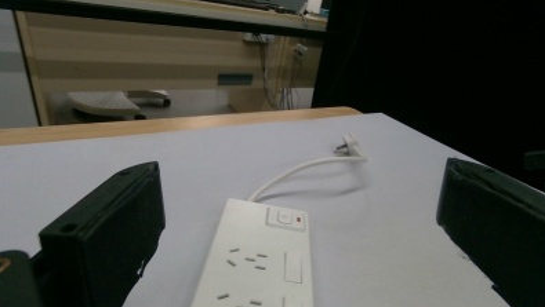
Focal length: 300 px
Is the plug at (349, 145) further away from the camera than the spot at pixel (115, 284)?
yes
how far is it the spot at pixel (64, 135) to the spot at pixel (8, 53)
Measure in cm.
95.8 centimeters
